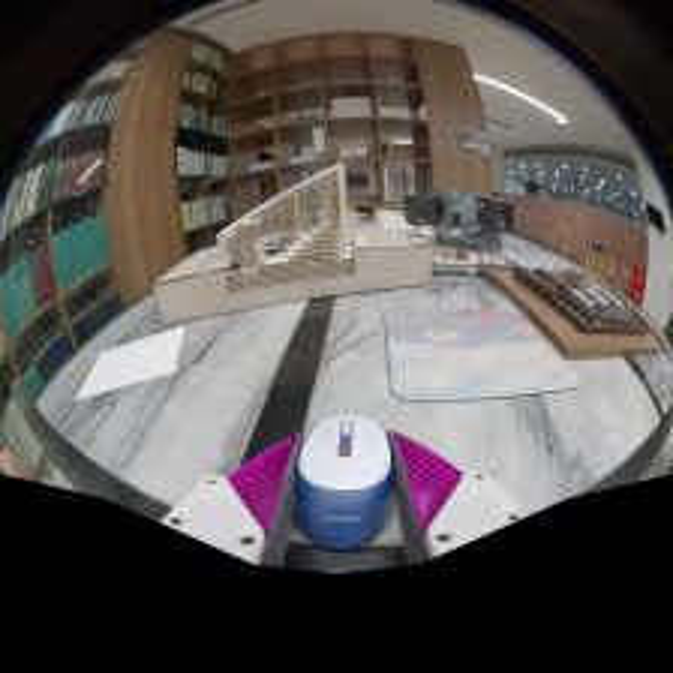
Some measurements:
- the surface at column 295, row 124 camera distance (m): 2.155
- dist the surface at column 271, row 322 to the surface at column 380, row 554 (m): 0.337
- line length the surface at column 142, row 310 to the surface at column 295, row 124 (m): 2.797
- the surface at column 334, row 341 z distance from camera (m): 0.332
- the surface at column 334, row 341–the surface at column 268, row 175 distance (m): 3.258
